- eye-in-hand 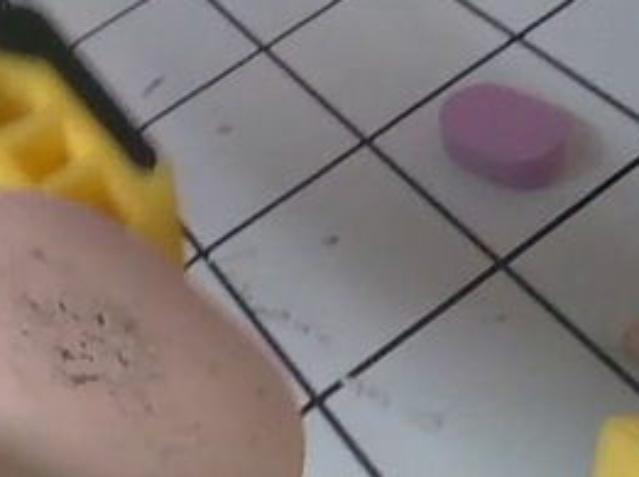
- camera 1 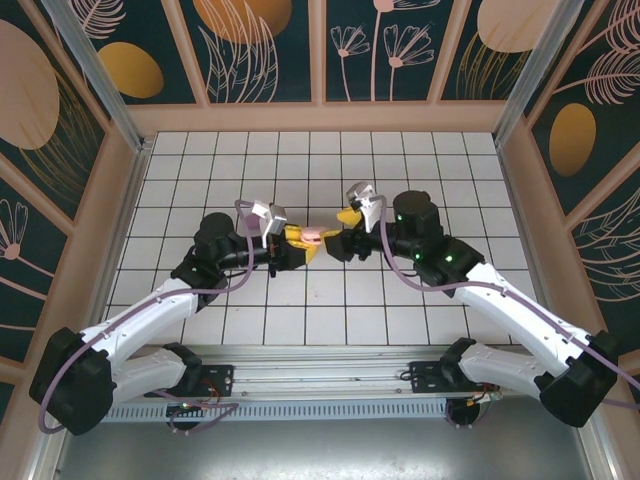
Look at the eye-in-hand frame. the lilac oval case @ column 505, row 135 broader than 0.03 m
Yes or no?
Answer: yes
